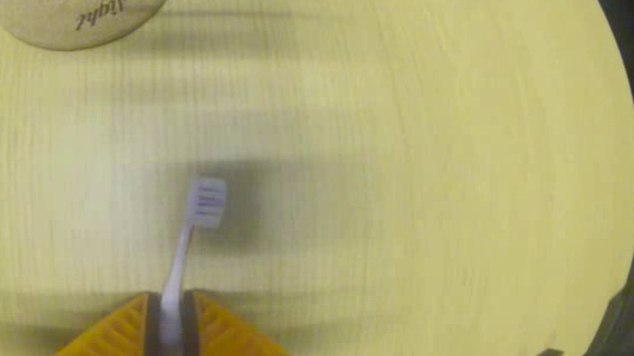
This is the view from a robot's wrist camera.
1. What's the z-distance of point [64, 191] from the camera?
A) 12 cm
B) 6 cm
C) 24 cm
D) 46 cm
A)
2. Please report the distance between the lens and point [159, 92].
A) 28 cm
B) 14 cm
B)
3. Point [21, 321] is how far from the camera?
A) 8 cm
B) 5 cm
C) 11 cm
C)
